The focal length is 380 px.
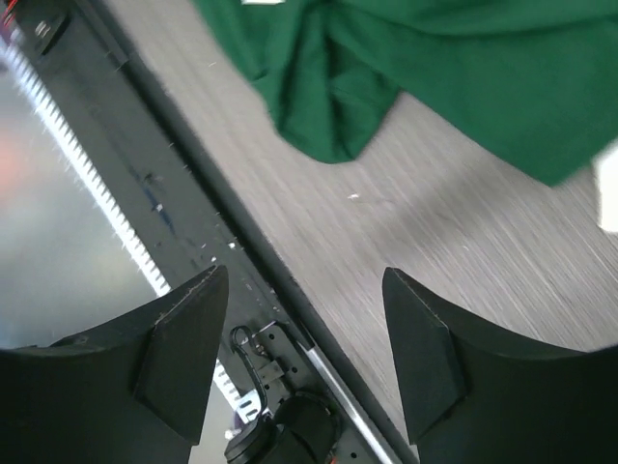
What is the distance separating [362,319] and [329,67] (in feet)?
0.731

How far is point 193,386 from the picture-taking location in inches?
4.26

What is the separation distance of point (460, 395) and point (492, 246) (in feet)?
0.856

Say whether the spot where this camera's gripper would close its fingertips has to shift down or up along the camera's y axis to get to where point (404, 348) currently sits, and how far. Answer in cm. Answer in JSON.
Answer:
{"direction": "down", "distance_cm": 1.8}

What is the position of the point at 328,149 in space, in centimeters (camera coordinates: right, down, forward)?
(1.5, -6.8, 31.3)

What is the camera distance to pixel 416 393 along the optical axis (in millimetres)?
104

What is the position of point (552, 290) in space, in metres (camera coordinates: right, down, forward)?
(0.190, 0.046, 0.294)

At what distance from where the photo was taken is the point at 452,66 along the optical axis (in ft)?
0.939

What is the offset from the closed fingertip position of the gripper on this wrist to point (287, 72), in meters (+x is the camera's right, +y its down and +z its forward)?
(-0.015, -0.142, 0.145)

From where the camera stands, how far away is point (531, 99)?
0.883 feet

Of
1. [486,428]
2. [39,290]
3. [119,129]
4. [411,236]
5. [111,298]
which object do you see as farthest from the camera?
[39,290]

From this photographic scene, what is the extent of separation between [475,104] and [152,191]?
334 millimetres

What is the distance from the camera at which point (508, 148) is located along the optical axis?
285 millimetres

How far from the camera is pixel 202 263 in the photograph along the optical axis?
1.338 feet

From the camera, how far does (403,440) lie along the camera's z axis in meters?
0.357

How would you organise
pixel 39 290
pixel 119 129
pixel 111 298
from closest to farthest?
pixel 119 129 < pixel 111 298 < pixel 39 290

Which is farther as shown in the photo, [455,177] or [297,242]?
[297,242]

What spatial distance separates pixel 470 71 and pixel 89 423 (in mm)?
311

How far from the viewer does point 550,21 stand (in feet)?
0.826

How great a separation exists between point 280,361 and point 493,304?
20.8 centimetres

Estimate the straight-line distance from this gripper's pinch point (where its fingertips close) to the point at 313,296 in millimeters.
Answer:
224

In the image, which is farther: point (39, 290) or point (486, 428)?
point (39, 290)

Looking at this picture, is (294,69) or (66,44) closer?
(294,69)

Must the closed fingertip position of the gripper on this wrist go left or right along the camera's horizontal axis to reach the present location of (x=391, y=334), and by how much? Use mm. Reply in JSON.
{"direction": "right", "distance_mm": 32}

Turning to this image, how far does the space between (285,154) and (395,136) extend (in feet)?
0.339

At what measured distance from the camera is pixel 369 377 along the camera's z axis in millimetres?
359

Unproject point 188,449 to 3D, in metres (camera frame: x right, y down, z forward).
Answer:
(-0.034, 0.061, 0.106)
